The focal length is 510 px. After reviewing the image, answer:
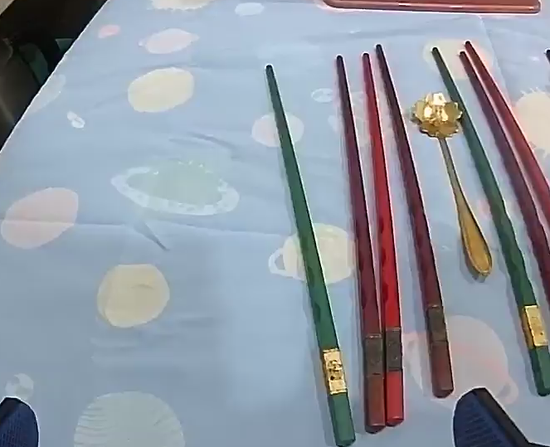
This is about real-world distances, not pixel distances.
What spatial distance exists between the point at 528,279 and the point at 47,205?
25.4 cm

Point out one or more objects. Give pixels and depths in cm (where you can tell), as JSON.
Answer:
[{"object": "flower-shaped bowl", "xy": [456, 182], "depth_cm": 25.6}, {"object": "gold band", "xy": [334, 371]}]

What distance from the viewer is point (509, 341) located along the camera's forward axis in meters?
0.199

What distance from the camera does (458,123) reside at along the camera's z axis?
28.2 centimetres

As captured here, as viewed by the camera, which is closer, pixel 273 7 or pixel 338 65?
pixel 338 65

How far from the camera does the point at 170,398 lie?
0.197m

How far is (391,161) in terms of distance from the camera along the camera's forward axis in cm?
26.8

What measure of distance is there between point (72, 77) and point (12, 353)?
0.221 metres

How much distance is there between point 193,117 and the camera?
0.305m

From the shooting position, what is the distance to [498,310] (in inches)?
8.21

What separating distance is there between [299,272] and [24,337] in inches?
5.29

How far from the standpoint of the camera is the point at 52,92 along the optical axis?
0.342m

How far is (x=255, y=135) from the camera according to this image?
28.8 centimetres

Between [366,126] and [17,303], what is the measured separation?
0.698 feet

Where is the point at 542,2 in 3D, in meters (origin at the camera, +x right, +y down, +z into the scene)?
(0.236, -0.194, 0.373)

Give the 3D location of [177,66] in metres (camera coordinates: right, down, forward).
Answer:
(-0.067, -0.110, 0.342)

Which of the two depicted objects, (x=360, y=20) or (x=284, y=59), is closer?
(x=284, y=59)

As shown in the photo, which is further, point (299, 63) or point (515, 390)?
point (299, 63)
